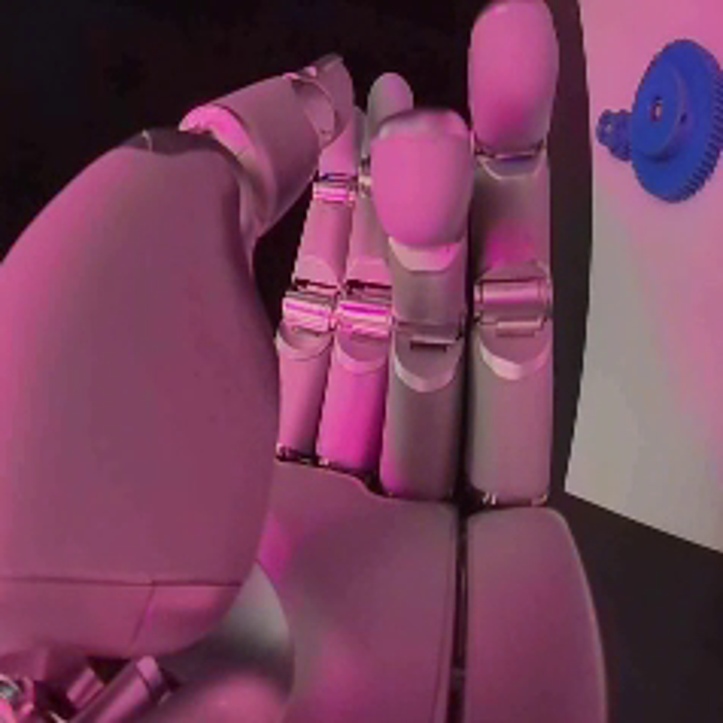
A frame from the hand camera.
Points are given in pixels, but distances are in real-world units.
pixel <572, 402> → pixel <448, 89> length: 51.8 centimetres
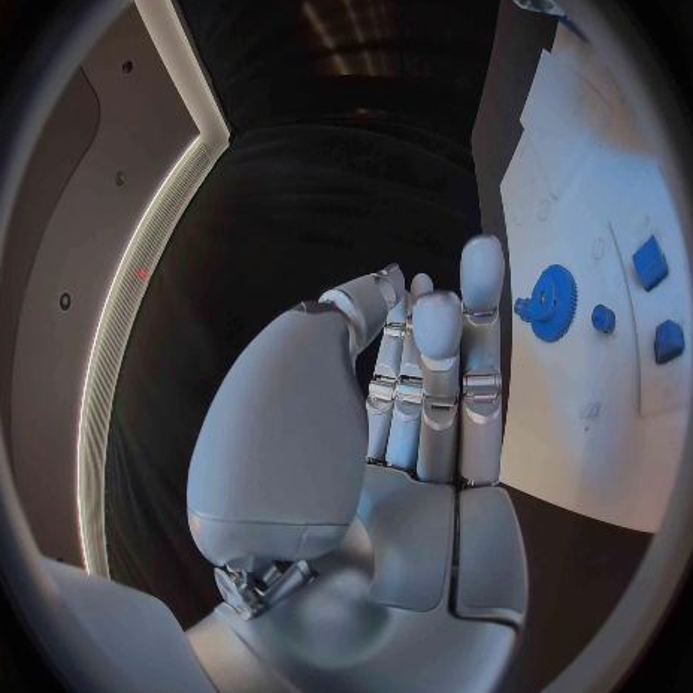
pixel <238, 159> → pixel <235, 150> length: 14.9 centimetres
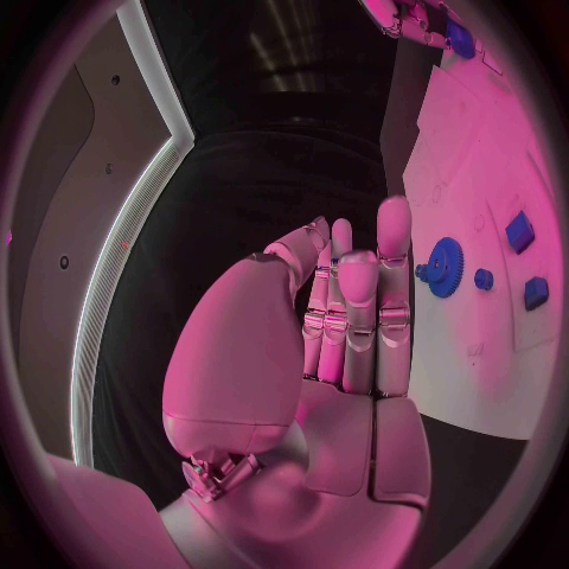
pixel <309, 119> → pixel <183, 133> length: 110.7 centimetres
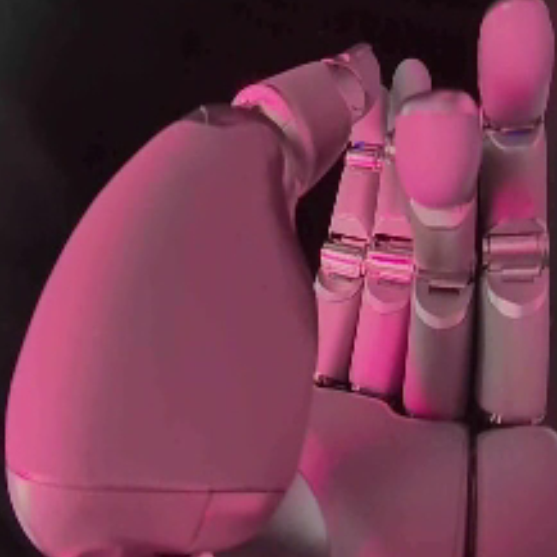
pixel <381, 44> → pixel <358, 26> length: 5.5 centimetres
